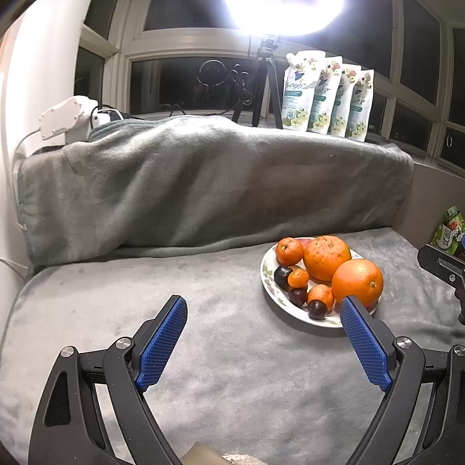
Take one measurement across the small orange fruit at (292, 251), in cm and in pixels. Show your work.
Physical size ≈ 4.0 cm
Edge pixels: (275, 251), (303, 251)
Size in the image = 303 - 275 = 28 px
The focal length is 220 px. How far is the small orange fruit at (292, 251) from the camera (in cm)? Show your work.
Distance = focal length × physical size / size in the image = 220 × 4.0 / 28 = 31.4 cm
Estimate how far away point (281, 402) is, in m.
0.173
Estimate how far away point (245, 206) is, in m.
0.353
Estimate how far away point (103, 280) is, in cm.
27.2
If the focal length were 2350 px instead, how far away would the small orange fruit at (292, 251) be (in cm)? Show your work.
Distance = focal length × physical size / size in the image = 2350 × 4.0 / 28 = 335.7 cm
